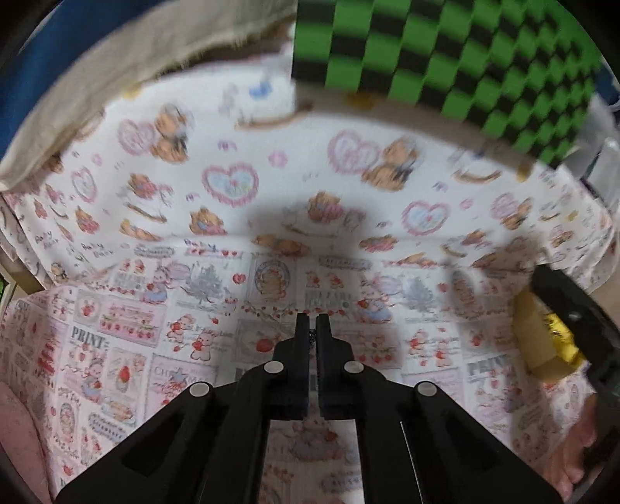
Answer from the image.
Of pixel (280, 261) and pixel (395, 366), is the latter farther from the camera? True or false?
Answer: false
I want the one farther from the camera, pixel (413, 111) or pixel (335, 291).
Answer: pixel (335, 291)
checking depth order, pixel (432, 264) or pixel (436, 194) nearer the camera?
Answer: pixel (436, 194)
